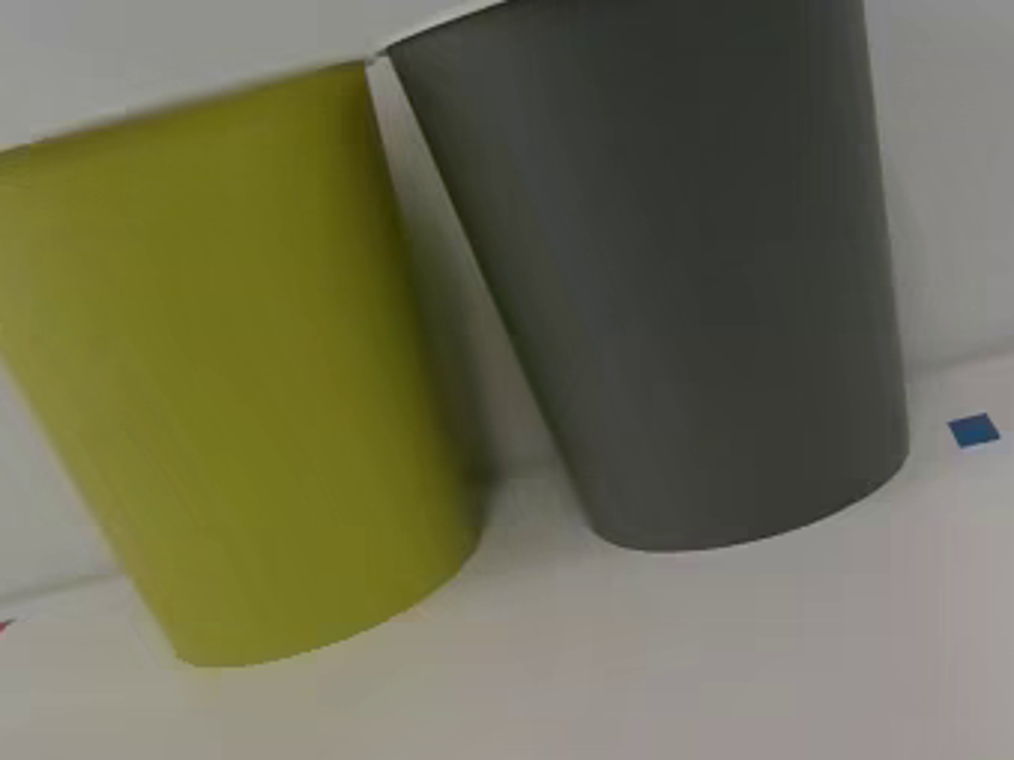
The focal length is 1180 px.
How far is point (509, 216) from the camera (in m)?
0.458
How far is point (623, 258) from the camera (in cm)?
45.1
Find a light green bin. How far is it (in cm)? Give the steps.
Position in the image: (234, 378)
Edge pixels: (136, 117), (304, 651)
Size in pixels = √((304 − 136)² + (651 − 117)²) = 560 px
True size ≈ 22.7 cm
Distance = focal length × true size ÷ size in pixels = 1180 × 22.7 ÷ 560 = 47.8 cm
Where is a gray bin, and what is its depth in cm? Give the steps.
Position in the image: (683, 255)
Edge pixels: (502, 310), (884, 190)
Size in pixels = √((884 − 502)² + (310 − 190)²) = 400 px
True size ≈ 16.7 cm
Distance = focal length × true size ÷ size in pixels = 1180 × 16.7 ÷ 400 = 49.3 cm
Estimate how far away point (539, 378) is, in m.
0.509
